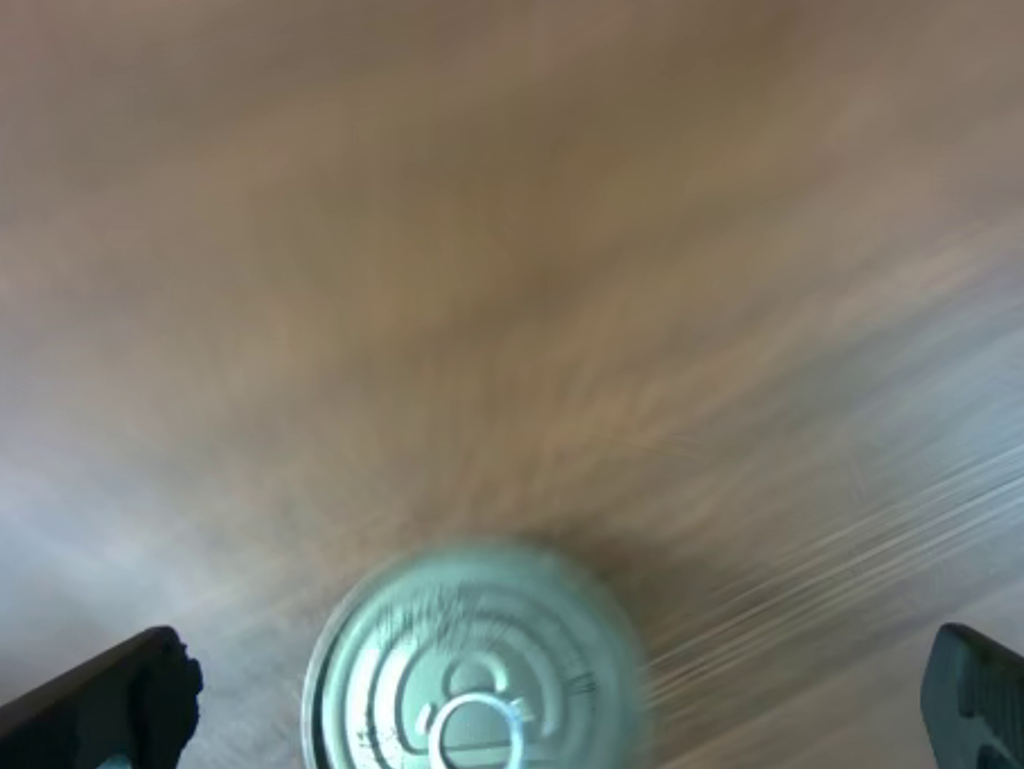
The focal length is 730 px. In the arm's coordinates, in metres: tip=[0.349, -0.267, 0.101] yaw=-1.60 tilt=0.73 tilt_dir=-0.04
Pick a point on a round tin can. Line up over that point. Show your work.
Round tin can: at (472, 684)
Spot straight below the gripper: (552, 641)
Gap right in the picture ≈ -0.020 m
Gap up in the picture ≈ -0.010 m
Picture right, in the arm's axes = (cos(yaw), sin(yaw)) = (cos(-1.60), sin(-1.60)) = (-0.029, -1.000)
Picture up, in the arm's axes = (-sin(yaw), cos(yaw)) = (1.000, -0.029)
Move = gap right * picture right + gap up * picture up = -0.020 * (-0.029, -1.000) + (-0.010) * (1.000, -0.029) = (-0.009, 0.020) m
Target = tip + move = (0.349, -0.267) + (-0.009, 0.020) = (0.340, -0.247) m
Length of the move = sqrt((-0.009)^2 + 0.020^2) = 0.022 m
Lined up already (within 0.02 m)? 0.022 >= 0.02, so no
